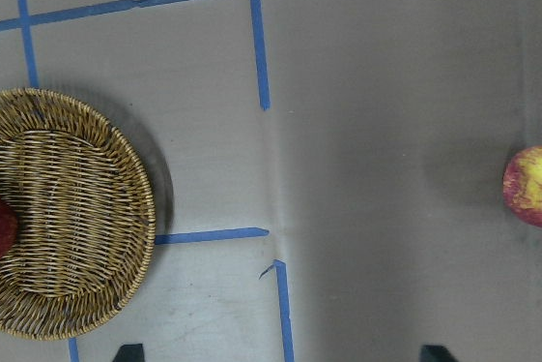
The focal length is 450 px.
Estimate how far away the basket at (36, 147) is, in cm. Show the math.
Physical size ≈ 24.8 cm
Opposite edges: (22, 89), (58, 339)
Size in the image = √((58 − 22)² + (339 − 89)²) = 253 px
Distance = focal length × physical size ÷ size in the image = 450 × 24.8 ÷ 253 = 44.1 cm
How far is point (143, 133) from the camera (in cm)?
45.8
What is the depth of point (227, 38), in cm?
43.6
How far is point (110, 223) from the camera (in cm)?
46.8
